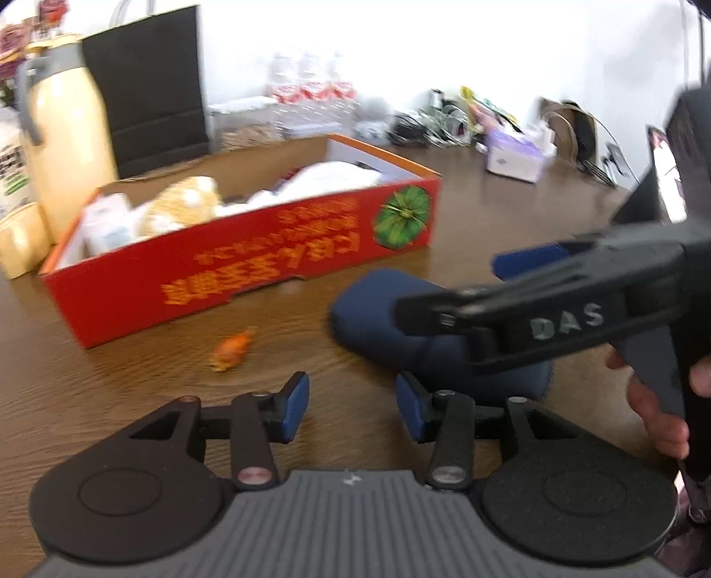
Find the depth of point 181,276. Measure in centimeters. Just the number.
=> 20.7
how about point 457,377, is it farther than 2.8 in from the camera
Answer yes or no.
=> yes
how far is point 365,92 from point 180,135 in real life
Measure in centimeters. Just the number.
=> 40.8
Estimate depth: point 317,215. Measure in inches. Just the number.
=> 9.3
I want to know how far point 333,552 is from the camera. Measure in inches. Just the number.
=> 1.6
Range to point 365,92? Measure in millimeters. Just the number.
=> 639
